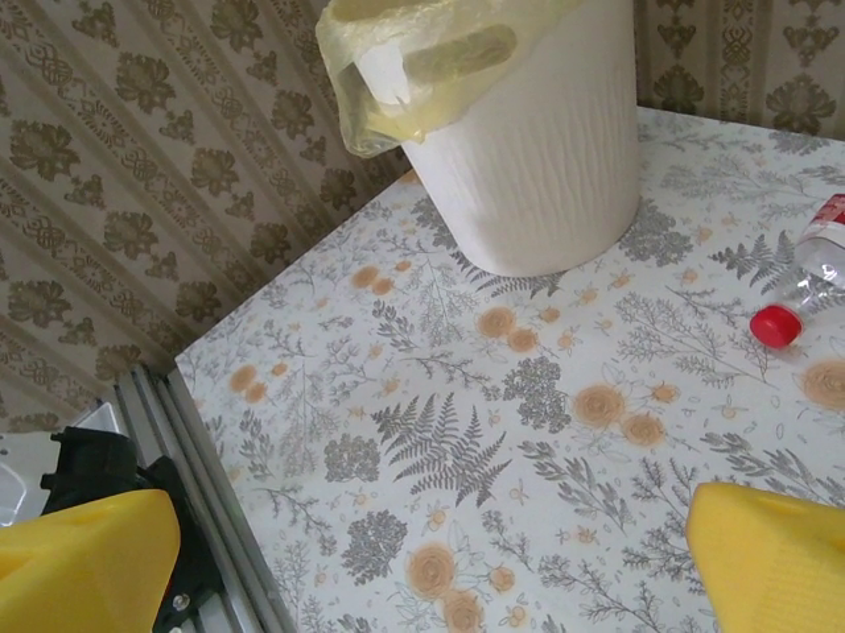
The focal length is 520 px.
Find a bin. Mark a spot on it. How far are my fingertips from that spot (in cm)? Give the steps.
Where the fingertips would meet: at (432, 512), depth ≈ 9.3 cm
Bin: at (541, 145), depth ≈ 43.7 cm
Ahead = object depth - fingertip depth = 43.7 - 9.3 = 34.4 cm
Right of the fingertips ≈ 9.7 cm
Down from the fingertips ≈ -18.1 cm
Straight-line distance = sqrt(ahead^2 + right^2 + down^2) = sqrt(34.4^2 + 9.7^2 + (-18.1)^2) = 40.1 cm
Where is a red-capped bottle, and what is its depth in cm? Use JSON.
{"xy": [792, 310], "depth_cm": 38.9}
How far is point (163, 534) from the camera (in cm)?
9.0
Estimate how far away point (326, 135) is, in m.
0.80
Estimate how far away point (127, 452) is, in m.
0.47
